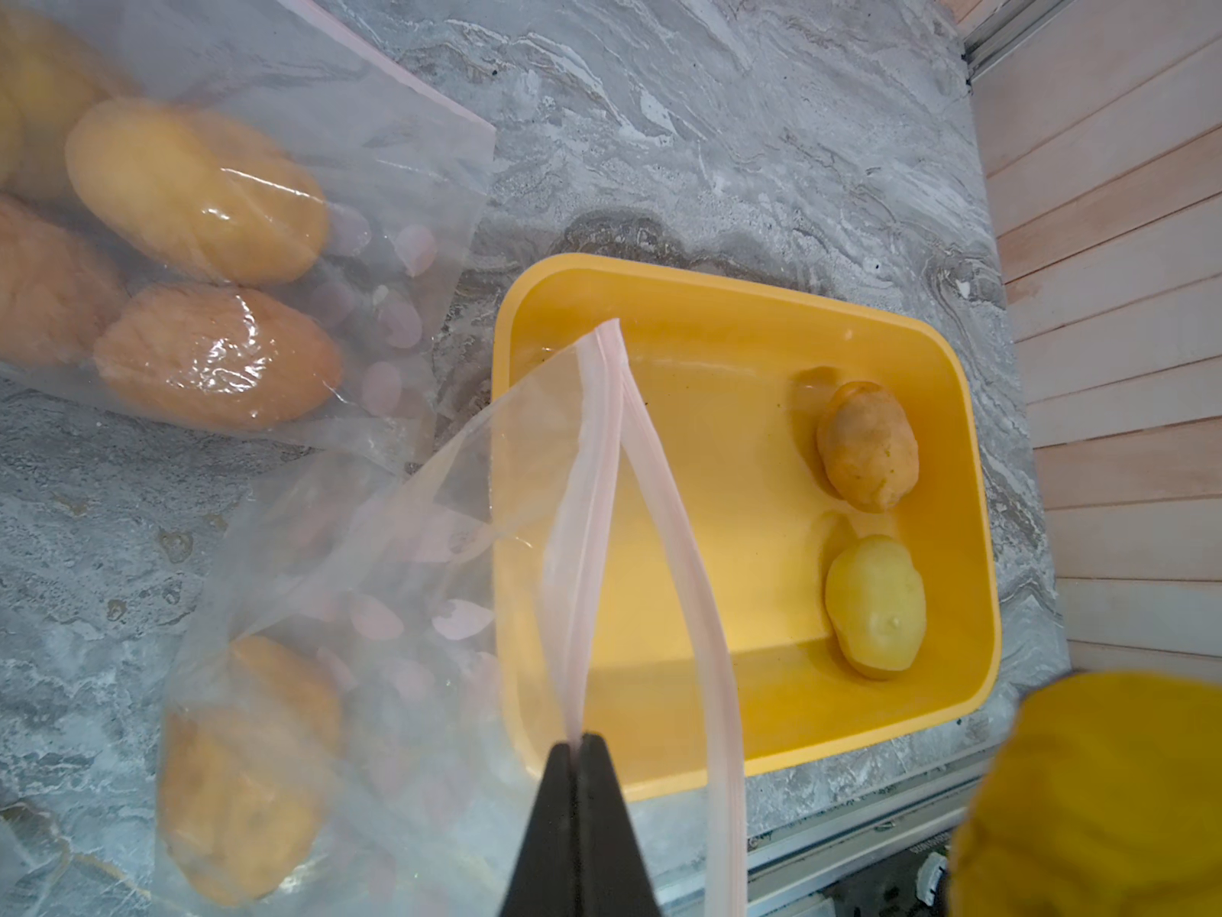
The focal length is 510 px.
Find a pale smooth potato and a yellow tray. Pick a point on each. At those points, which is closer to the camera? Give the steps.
Pale smooth potato: at (181, 176), depth ≈ 18.7 cm
Yellow tray: at (741, 351), depth ≈ 36.5 cm
Depths: 18.7 < 36.5
Closer to the camera: pale smooth potato
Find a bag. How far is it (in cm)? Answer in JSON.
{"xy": [176, 231], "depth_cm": 19.0}
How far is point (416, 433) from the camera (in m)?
0.283
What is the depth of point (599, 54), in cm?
36.6
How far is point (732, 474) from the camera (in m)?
0.361
